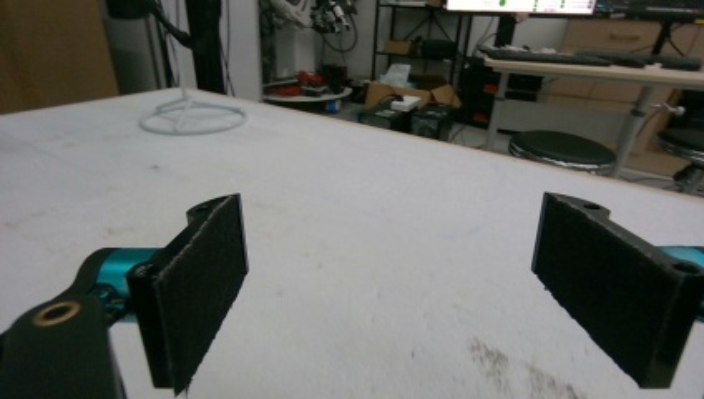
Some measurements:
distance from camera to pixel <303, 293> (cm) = 21
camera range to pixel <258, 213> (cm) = 28
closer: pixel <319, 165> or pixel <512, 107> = pixel <319, 165>
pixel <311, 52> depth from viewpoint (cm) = 320
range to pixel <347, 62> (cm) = 364
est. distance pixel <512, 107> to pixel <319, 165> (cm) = 175
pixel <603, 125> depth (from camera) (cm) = 167
